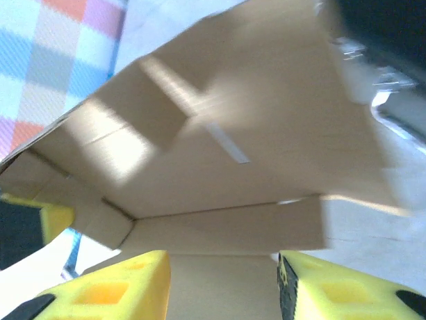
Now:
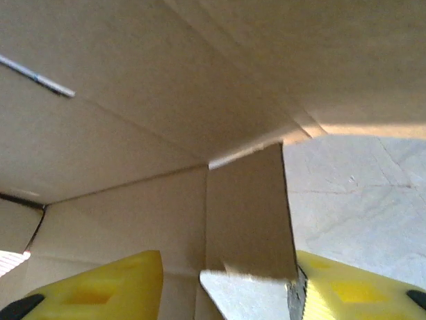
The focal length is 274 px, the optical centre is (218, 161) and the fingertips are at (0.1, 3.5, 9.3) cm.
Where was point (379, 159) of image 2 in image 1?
[376, 219]
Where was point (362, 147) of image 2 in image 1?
[364, 209]
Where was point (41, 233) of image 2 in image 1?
[131, 237]
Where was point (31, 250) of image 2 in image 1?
[122, 248]
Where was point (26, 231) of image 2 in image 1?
[122, 234]
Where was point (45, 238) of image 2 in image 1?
[135, 240]
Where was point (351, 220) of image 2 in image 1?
[355, 262]
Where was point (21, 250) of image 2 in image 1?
[115, 247]
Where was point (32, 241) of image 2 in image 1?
[123, 241]
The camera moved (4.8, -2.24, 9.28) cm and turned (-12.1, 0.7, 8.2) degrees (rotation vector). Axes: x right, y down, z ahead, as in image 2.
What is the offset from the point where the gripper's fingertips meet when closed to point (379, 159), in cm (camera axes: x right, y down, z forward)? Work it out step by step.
Match in image 1: (376, 219)
Lens distortion: small
Corrected for the turn = (376, 219) rotated by (12.1, -0.7, -8.2) degrees = (372, 138)
Parallax in y = 138 - 159 = -21 px
Pixels from centre = 138 - 161 = -23 px
Depth = (focal length · move down - pixels from centre · move ahead) / parallax = (274 · (-2.24) - (-23) · 9.28) / (-21) = (-613.76 - (-213.44)) / (-21) = -400.32 / (-21) = 19.1 cm
Right of the camera = (x - centre x) · depth / focal length = (379 - 218) · 19.1 / 274 = 11.2 cm
Down from the camera = (y - centre y) · depth / focal length = (159 - 161) · 19.1 / 274 = -0.1 cm
From the fingertips = (right, down, depth) - fingertips = (11.2, -0.1, 19.1) - (0.1, 3.5, 9.3) = (11.1, -3.6, 9.8) cm
Would the fingertips close on that exact spot? no
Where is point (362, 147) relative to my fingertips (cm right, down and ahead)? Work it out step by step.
Match in image 1: (364, 209)
Lens distortion: small
Corrected for the turn = (364, 209) rotated by (12.1, -0.7, -8.2) degrees = (360, 130)
Parallax in y = 130 - 147 = -17 px
Pixels from centre = 130 - 161 = -31 px
Depth = (focal length · move down - pixels from centre · move ahead) / parallax = (274 · (-2.24) - (-31) · 9.28) / (-17) = (-613.76 - (-287.68)) / (-17) = -326.08 / (-17) = 19.2 cm
Right of the camera = (x - centre x) · depth / focal length = (362 - 218) · 19.2 / 274 = 10.1 cm
Down from the camera = (y - centre y) · depth / focal length = (147 - 161) · 19.2 / 274 = -1.0 cm
From the fingertips = (right, down, depth) - fingertips = (10.1, -1.0, 19.2) - (0.1, 3.5, 9.3) = (10.0, -4.5, 9.9) cm
Would the fingertips close on that exact spot? no
